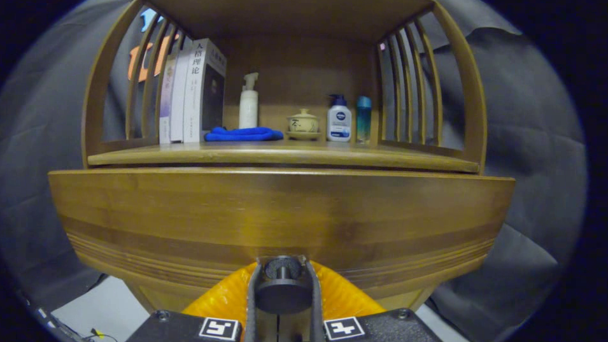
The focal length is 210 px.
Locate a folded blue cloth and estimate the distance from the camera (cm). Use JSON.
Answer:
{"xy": [243, 134], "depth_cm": 37.7}

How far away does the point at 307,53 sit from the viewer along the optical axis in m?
0.475

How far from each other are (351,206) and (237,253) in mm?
90

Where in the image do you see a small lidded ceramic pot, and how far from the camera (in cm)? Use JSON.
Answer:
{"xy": [304, 123], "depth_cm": 44.4}

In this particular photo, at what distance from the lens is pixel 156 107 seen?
12.54 inches

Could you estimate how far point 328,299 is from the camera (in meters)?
0.088

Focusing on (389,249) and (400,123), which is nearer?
(389,249)

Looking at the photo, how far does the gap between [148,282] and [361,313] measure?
196 mm

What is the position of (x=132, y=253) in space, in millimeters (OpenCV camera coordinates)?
(-158, 85, 122)

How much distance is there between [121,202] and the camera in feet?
0.379

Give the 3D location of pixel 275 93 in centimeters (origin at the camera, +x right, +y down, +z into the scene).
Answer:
(-7.0, -23.2, 49.1)

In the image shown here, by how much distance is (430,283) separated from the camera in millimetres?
160

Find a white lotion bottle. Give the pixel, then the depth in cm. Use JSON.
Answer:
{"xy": [339, 120], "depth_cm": 49.1}

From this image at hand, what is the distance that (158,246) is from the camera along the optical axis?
125 mm

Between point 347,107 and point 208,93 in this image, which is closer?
point 208,93

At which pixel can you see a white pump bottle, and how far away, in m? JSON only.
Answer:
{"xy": [249, 104], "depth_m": 0.453}

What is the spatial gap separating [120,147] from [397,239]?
1.269 ft

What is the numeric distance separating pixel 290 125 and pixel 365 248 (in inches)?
14.88

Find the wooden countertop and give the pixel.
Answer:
(281, 155)

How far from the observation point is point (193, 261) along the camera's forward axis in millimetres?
130

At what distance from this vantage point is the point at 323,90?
0.500 metres

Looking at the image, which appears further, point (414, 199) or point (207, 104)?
point (207, 104)

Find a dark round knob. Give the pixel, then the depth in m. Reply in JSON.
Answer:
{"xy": [282, 284], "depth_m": 0.093}
